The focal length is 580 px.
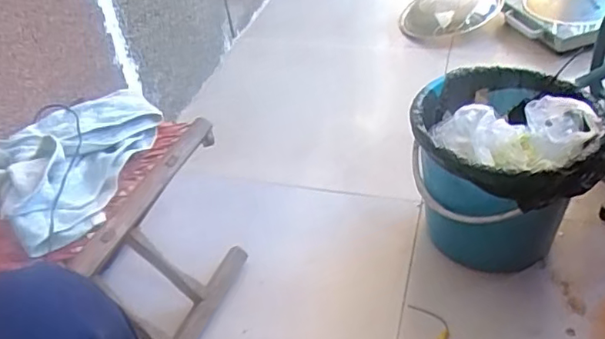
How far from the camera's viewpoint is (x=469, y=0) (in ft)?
4.539

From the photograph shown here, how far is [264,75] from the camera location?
150.9 cm

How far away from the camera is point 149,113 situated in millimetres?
797

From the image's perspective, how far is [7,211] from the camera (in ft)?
2.092

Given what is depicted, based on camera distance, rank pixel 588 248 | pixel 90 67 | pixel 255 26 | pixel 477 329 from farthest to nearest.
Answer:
pixel 255 26, pixel 90 67, pixel 588 248, pixel 477 329

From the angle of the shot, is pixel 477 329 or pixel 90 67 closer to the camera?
pixel 477 329

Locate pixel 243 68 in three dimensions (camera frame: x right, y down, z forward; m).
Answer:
(-0.152, -0.260, 1.492)

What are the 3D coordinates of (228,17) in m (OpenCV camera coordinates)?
(-0.183, -0.375, 1.424)

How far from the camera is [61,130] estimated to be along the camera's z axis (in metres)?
0.780

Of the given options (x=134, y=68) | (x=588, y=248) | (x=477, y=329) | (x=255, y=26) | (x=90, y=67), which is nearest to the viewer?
(x=477, y=329)

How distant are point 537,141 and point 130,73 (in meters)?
0.776

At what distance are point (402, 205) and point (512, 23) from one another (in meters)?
0.644

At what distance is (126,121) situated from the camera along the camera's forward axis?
79.1 cm

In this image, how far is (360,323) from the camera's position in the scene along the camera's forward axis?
0.897m

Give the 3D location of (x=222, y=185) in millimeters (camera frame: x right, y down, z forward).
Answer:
(-157, 32, 1143)

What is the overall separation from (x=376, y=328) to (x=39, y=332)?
24.74 inches

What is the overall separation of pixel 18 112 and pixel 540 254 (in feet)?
2.765

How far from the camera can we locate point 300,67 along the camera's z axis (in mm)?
1569

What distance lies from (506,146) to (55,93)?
726mm

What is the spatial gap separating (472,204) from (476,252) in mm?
129

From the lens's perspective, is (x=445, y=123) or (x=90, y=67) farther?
(x=90, y=67)

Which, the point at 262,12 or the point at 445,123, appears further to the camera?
the point at 262,12

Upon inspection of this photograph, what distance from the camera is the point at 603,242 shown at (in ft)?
3.109
